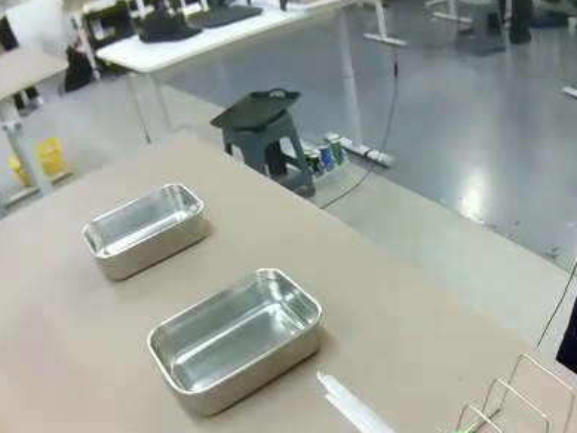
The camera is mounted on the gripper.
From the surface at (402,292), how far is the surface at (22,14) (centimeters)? 558.2
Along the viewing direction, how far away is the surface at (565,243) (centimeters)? 199.6
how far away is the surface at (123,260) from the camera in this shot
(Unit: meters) 0.765
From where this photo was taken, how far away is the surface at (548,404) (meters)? 0.486
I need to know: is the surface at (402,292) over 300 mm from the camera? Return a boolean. true
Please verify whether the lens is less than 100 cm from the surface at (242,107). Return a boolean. false
